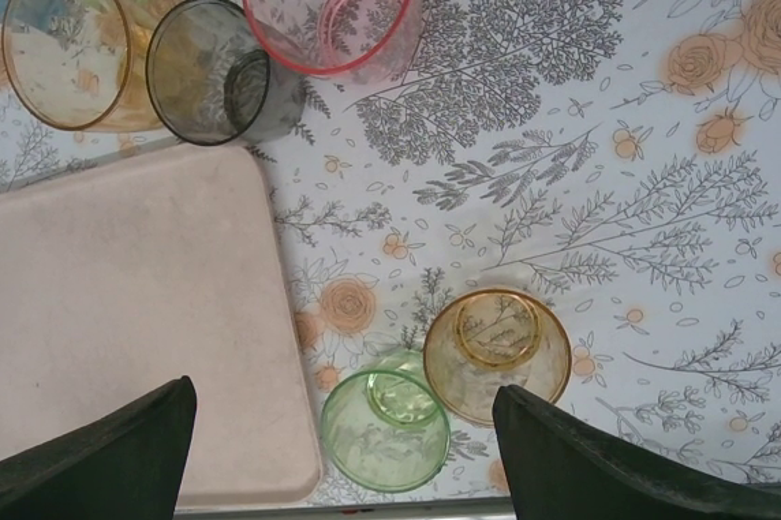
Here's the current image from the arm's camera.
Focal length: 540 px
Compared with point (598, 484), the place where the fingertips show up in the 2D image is higher.
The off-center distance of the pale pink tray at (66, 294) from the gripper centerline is 226 mm to the left.
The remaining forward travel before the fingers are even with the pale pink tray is 213 mm.
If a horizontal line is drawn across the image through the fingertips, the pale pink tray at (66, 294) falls above it.
